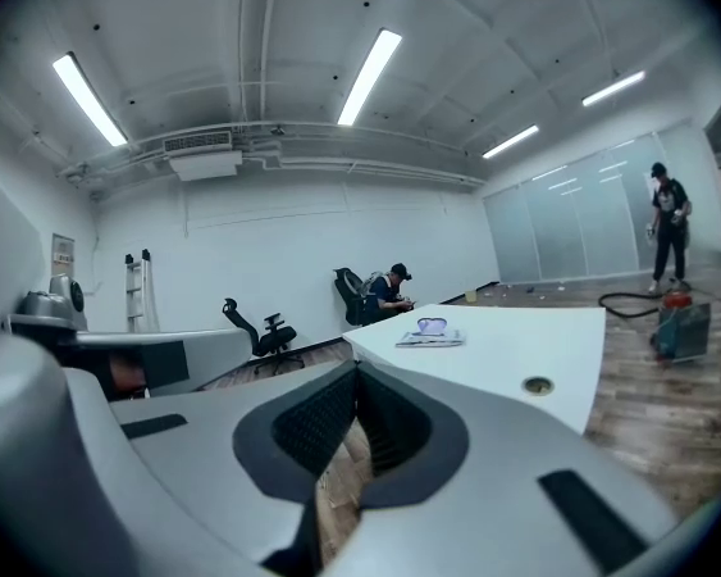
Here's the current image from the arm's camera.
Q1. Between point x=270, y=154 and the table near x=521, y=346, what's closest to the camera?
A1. the table near x=521, y=346

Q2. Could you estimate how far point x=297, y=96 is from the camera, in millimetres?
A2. I'd estimate 1782 mm.

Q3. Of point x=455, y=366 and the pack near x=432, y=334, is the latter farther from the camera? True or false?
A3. true

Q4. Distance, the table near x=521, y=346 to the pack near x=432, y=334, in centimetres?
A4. Looks like 25.5 cm.

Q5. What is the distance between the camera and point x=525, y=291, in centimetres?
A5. 305.8 cm.

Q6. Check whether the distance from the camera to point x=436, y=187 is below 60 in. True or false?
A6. false

